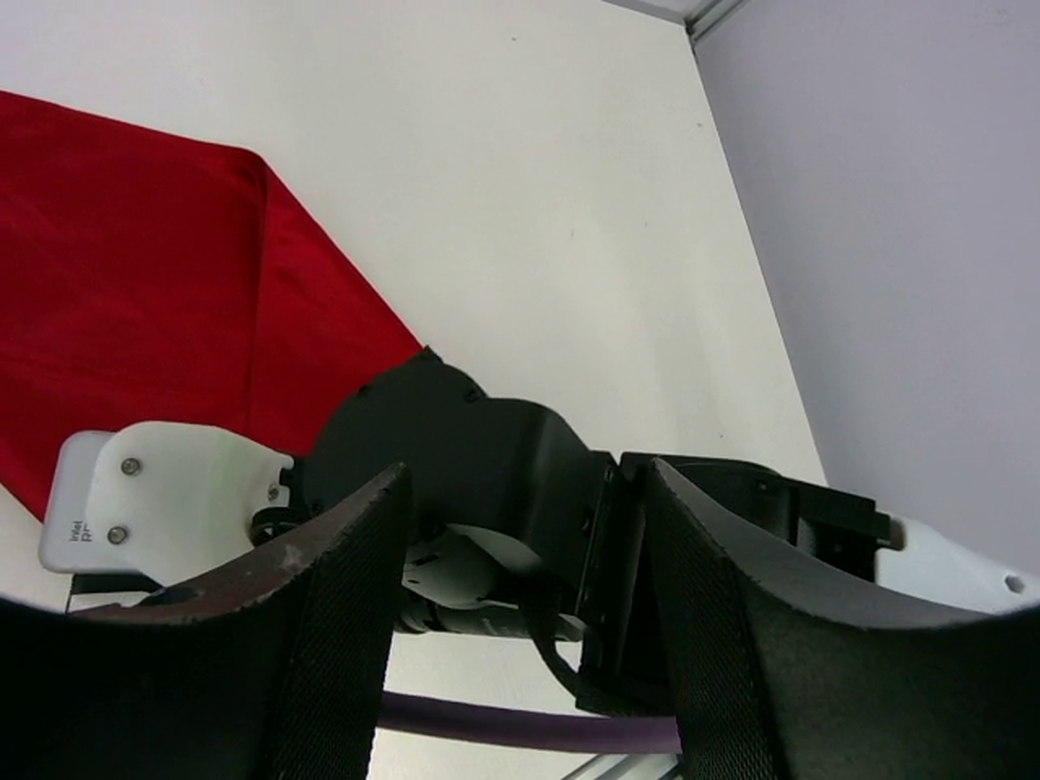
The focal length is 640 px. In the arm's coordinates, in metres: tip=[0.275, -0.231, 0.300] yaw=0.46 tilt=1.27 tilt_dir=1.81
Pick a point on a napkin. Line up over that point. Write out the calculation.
Napkin: pixel (148, 277)
Spot straight below the gripper: (521, 472)
Error right in the picture: about -0.080 m
Error up in the picture: about 0.157 m
Picture right, in the arm's axes = (cos(yaw), sin(yaw)) = (cos(0.46), sin(0.46)) = (0.896, 0.444)
Picture up, in the arm's axes = (-sin(yaw), cos(yaw)) = (-0.444, 0.896)
Move = error right * picture right + error up * picture up = -0.080 * (0.896, 0.444) + 0.157 * (-0.444, 0.896) = (-0.141, 0.105) m
Target = tip + move = (0.275, -0.231) + (-0.141, 0.105) = (0.134, -0.126) m
Length of the move = sqrt((-0.141)^2 + 0.105^2) = 0.176 m
Lined up to begin with (within 0.02 m)? 0.176 >= 0.02, so no
